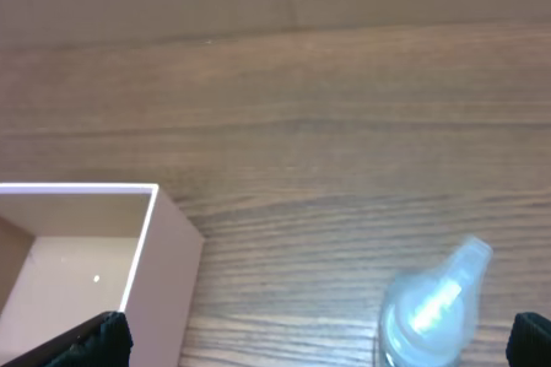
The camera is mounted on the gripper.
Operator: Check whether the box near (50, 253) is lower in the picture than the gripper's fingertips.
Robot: No.
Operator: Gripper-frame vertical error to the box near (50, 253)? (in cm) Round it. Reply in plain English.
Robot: In gripper coordinates, the vertical correction needed to align with the box near (50, 253) is 15 cm down.
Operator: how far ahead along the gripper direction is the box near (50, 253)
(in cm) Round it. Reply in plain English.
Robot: Moving straight along its axis, the tool tip reaches the level of the box near (50, 253) after 26 cm.
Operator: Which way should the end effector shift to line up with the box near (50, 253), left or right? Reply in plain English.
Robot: Aligning the TCP with the box near (50, 253) requires a shift to the left.
